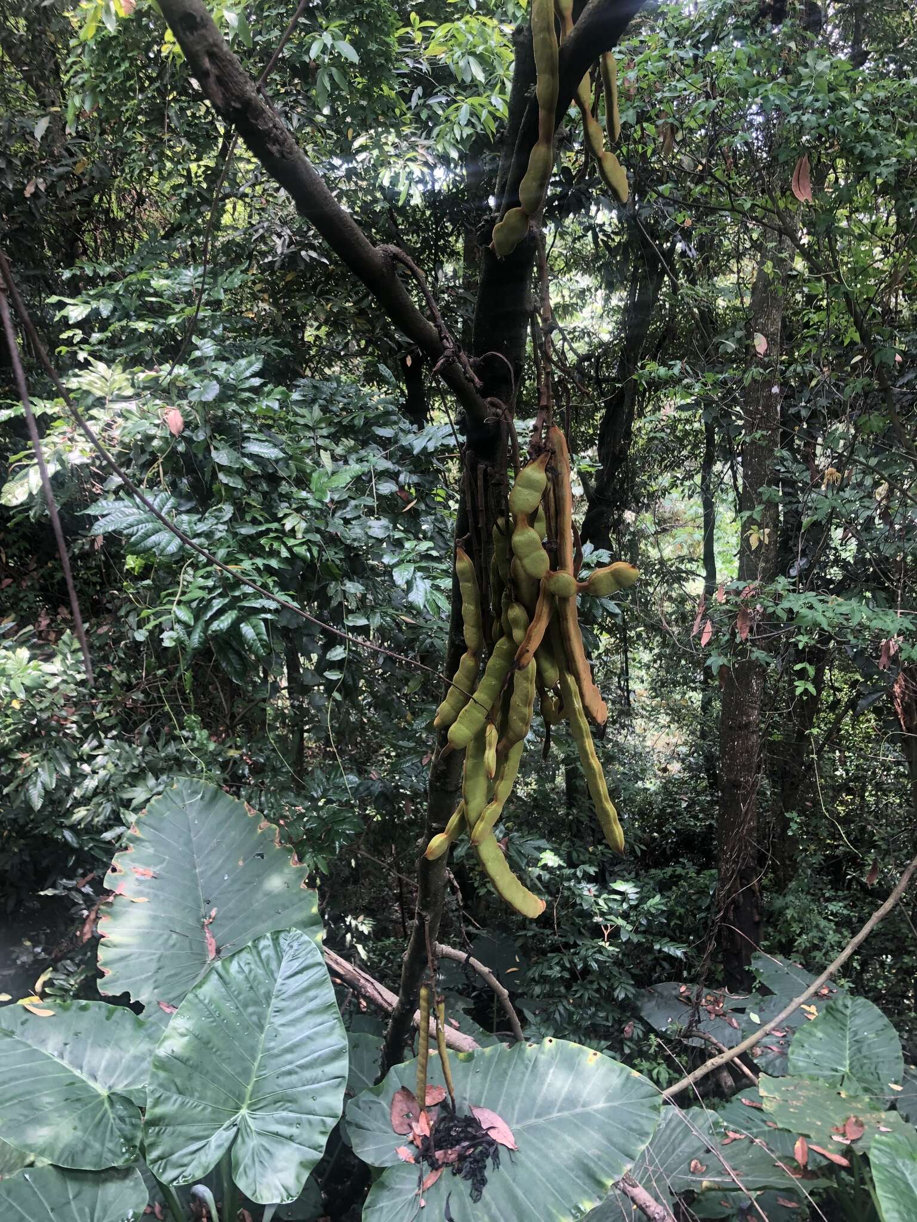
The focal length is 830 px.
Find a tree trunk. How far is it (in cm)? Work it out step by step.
Location: (747, 665)
Opposite edges: (735, 988), (772, 243)
Span in the image = √((772 - 735)² + (988 - 243)²) = 746 px
Physical span ≈ 301.4 cm
Depth = focal length × physical span / span in the image = 830 × 301.4 / 746 = 335.3 cm
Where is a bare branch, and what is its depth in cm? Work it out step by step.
Location: (488, 980)
Opposite edges: (440, 943), (525, 1037)
Span in the image = √((525 - 440)² + (1037 - 943)²) = 127 px
Physical span ≈ 24.6 cm
Depth = focal length × physical span / span in the image = 830 × 24.6 / 127 = 160.8 cm
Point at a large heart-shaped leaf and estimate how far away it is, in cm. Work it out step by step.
Location: (251, 1072)
Opposite edges: (199, 1177), (297, 930)
Span in the image = √((297 - 199)² + (1177 - 930)²) = 266 px
Physical span ≈ 43.8 cm
Depth = focal length × physical span / span in the image = 830 × 43.8 / 266 = 136.7 cm
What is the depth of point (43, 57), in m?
2.763
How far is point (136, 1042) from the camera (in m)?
1.514
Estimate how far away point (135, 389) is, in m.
2.000
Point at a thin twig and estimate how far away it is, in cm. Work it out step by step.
Location: (389, 999)
Opposite edges: (323, 952), (476, 1051)
Span in the image = √((476 - 323)² + (1051 - 952)²) = 182 px
Physical span ≈ 39.8 cm
Depth = focal length × physical span / span in the image = 830 × 39.8 / 182 = 181.5 cm
